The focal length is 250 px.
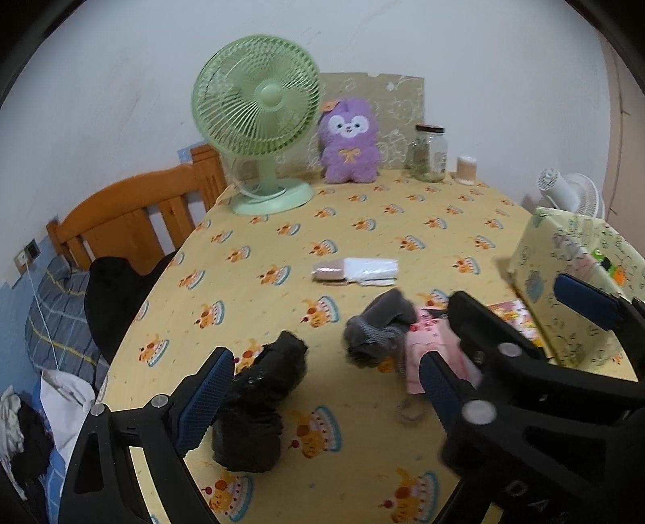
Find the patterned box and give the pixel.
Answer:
(574, 270)

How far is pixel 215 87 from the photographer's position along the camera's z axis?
24.2 centimetres

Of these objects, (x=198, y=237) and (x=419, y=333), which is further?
(x=198, y=237)

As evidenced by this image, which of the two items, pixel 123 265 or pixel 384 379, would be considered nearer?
pixel 384 379

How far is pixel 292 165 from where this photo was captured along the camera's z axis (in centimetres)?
60.4

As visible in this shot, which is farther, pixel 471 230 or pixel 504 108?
pixel 504 108

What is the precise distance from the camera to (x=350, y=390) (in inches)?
6.69

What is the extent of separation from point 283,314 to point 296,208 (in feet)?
0.877

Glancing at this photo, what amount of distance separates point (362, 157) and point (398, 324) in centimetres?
44.4

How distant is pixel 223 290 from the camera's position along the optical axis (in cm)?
27.2

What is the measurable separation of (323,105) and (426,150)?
0.882 ft

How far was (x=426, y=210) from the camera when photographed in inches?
15.75

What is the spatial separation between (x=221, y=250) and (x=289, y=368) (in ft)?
0.828

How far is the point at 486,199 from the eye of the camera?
442 millimetres

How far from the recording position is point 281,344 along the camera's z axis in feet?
0.533

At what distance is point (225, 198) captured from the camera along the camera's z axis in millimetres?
543

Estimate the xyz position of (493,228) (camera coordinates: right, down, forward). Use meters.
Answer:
(0.282, -0.089, 0.342)

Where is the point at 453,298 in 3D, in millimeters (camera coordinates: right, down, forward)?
(55, 8, 97)
